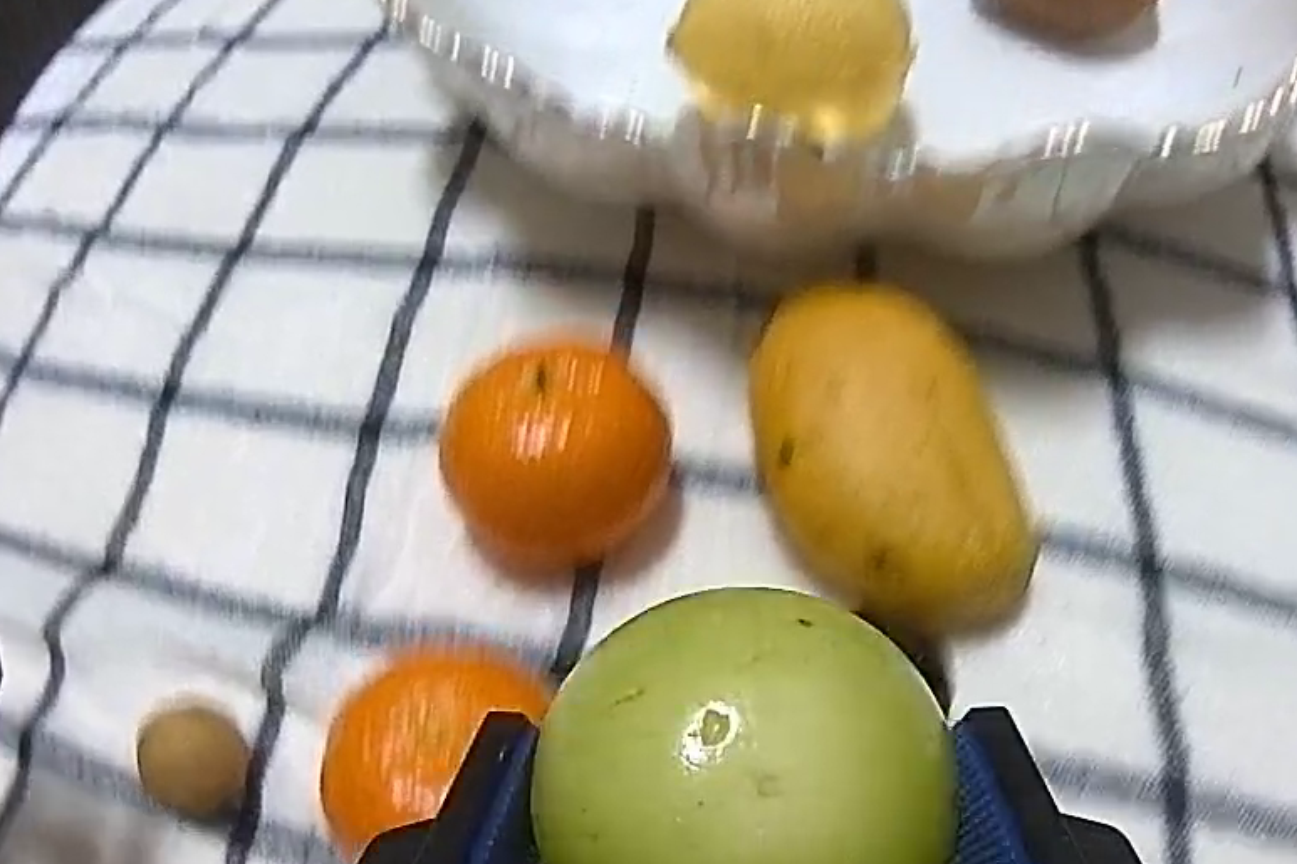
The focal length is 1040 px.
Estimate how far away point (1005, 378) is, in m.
0.237
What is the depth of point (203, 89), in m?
0.314
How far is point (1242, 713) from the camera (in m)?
0.187
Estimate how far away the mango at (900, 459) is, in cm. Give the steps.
Real span ≈ 4.8 cm
Edge pixels: (767, 507), (1001, 423)
Span in pixels = √((1001 - 767)² + (507 - 423)²) = 249 px
Distance = focal length · real span / span in pixels = 1040 · 4.8 / 249 = 20.0 cm
